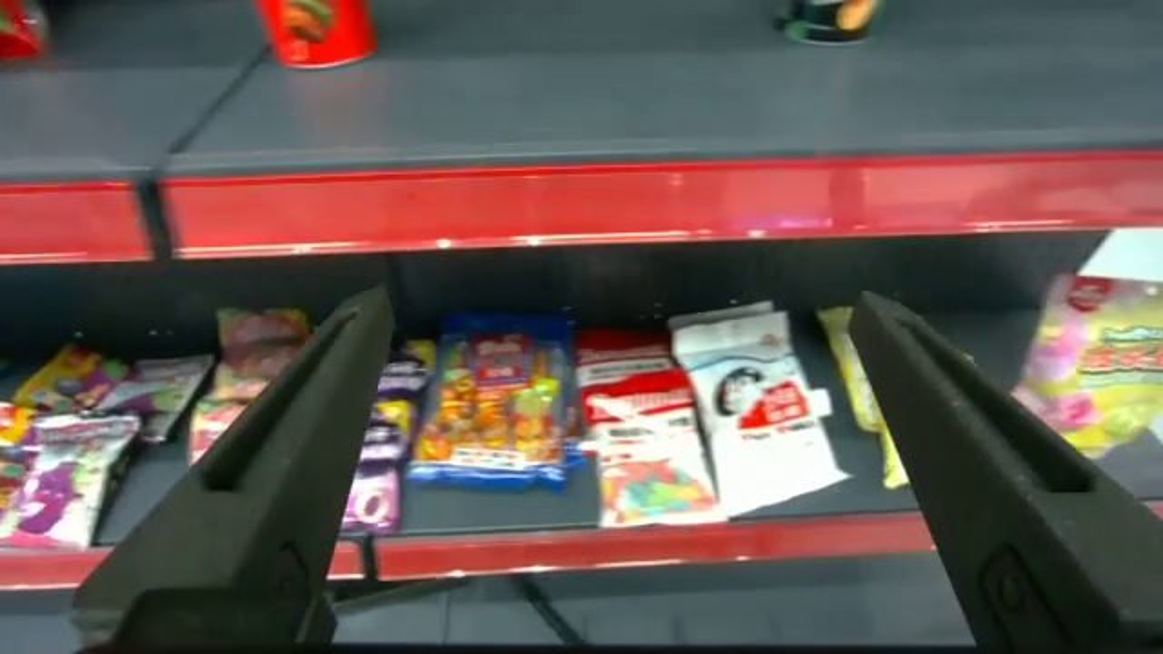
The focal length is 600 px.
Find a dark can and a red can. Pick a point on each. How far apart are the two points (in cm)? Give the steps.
Dark can: at (842, 28), depth: about 40.0 cm
Red can: at (320, 29), depth: about 38.2 cm
Offset in the image plane: about 34.2 cm
Depth offset = 40.0 - 38.2 = 1.8 cm
Total distance = sqrt(offset in the image plane^2 + depth offset^2) = sqrt(34.2^2 + 1.8^2) = 34.2 cm
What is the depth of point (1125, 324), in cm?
56.8
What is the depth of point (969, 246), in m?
0.731
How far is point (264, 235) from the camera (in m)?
0.304
